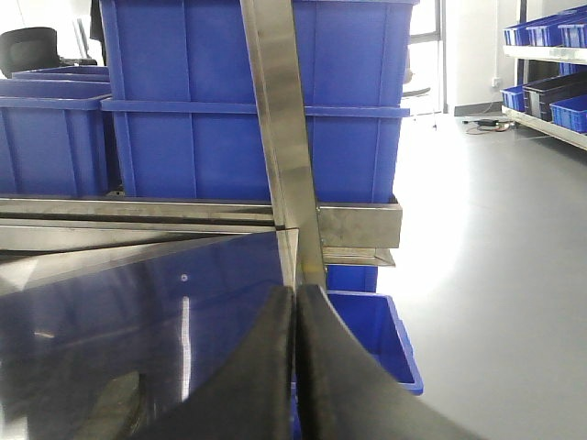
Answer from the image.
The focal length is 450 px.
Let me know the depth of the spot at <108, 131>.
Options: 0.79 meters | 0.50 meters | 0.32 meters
0.79 meters
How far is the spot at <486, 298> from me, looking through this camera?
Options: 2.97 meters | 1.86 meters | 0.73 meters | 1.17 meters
1.86 meters
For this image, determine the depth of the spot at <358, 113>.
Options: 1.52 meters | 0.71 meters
0.71 meters
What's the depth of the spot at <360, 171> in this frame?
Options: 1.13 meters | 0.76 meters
0.76 meters
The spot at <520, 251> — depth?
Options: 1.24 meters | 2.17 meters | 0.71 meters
2.17 meters
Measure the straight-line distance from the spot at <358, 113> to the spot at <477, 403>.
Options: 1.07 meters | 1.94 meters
1.07 meters
